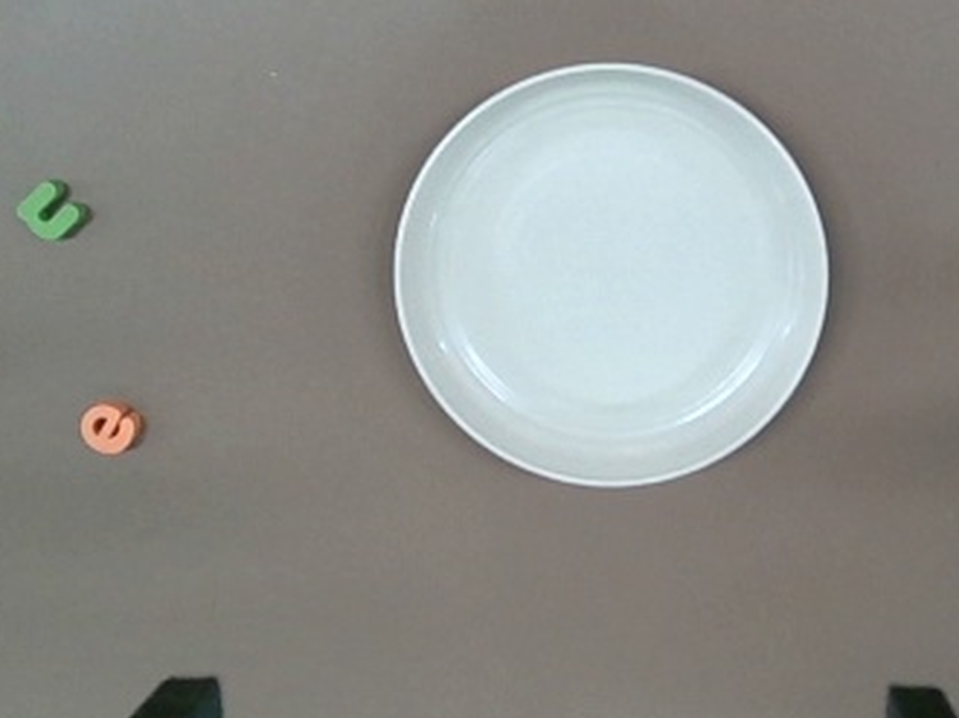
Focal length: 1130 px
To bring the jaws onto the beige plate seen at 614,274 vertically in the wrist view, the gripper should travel 2.9 centimeters up.
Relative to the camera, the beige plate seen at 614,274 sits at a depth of 53.7 centimeters.
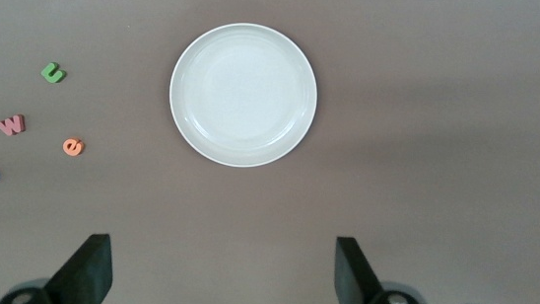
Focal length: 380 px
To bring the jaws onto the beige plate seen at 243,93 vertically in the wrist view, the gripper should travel 3.4 centimeters up.
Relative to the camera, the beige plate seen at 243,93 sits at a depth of 53.5 centimeters.
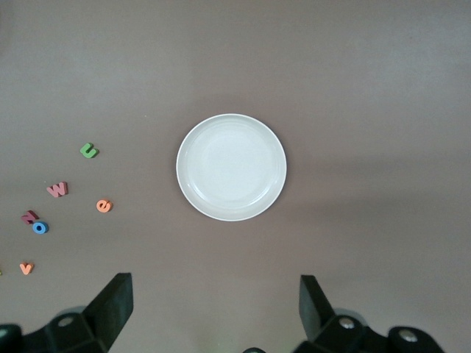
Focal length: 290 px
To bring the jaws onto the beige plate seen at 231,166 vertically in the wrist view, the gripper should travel 3.7 centimeters up.
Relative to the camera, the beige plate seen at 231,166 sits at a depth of 53.5 centimeters.
